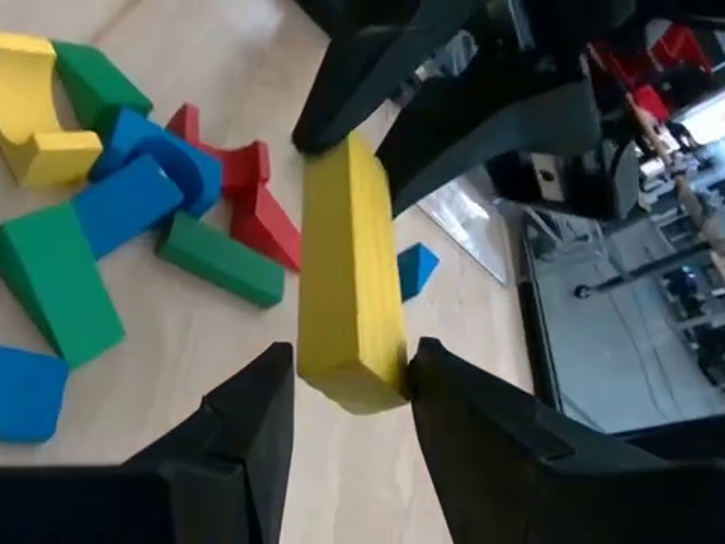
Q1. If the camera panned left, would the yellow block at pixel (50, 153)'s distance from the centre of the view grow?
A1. no

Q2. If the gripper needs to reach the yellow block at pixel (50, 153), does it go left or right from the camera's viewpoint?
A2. left

